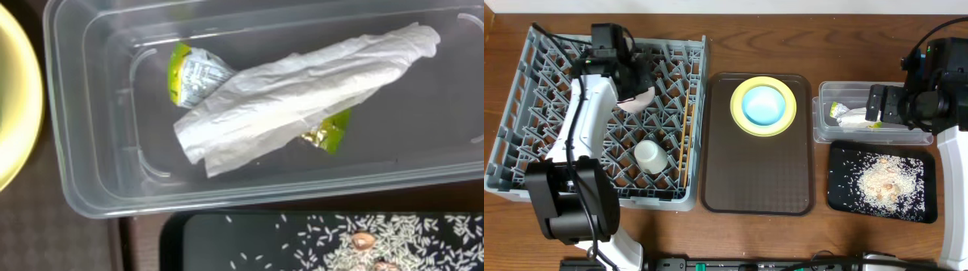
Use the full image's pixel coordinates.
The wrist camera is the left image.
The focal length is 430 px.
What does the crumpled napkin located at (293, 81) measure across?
2.1in

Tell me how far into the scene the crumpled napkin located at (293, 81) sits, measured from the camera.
11.7in

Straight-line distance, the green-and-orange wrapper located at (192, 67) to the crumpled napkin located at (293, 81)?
2.9in

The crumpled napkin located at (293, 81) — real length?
7.8in

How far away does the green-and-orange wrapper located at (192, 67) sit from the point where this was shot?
12.2in

